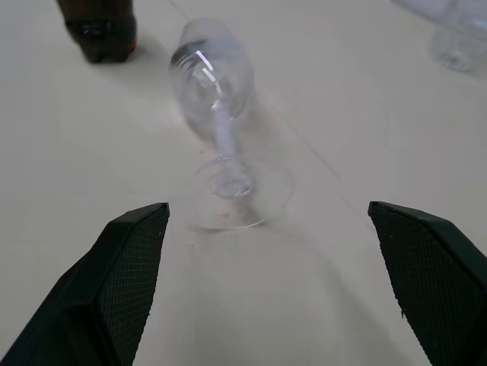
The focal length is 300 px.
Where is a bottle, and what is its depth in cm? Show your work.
Location: (102, 26)
Endpoints: (68, 31), (135, 31)
Size in the image = 135 - 68 = 67 px
Real size ≈ 5.9 cm
Distance from the camera = focal length * real size / size in the image = 300 * 5.9 / 67 = 26.4 cm
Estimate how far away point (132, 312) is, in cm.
7.0
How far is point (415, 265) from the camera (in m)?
0.077
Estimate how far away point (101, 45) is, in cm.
28.1
